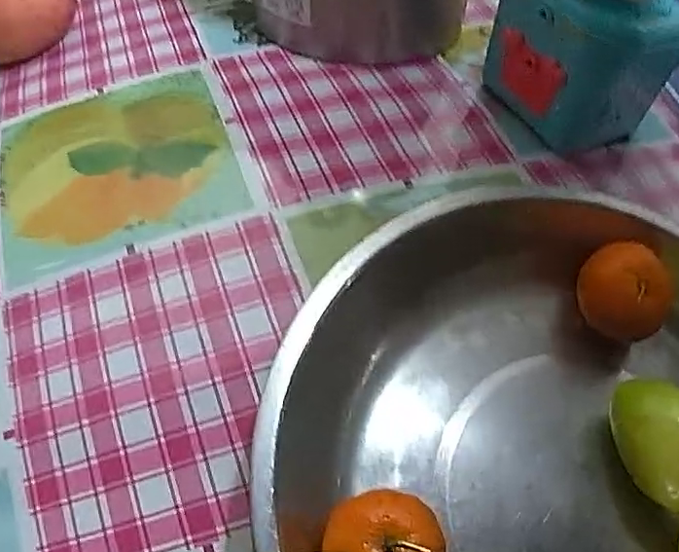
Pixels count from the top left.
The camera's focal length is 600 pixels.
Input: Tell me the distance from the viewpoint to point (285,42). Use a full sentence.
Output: From the lens, point (285,42) is about 32.2 centimeters away.
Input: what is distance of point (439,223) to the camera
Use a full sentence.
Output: The picture puts point (439,223) at a depth of 21.7 centimeters.
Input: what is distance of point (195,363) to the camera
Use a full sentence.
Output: The distance between the lens and point (195,363) is 21.6 centimeters.
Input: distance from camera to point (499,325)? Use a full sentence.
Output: The distance from the camera to point (499,325) comes out to 23.0 centimeters.
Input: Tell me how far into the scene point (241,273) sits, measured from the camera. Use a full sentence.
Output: The range from the camera to point (241,273) is 23.9 centimeters.
